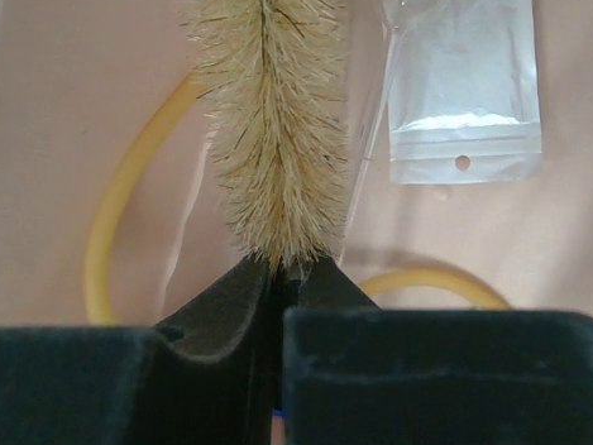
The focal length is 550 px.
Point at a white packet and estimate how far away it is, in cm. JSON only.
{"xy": [462, 68], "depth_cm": 21.9}
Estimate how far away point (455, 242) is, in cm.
23.2
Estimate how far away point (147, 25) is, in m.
0.155
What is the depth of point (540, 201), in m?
0.220
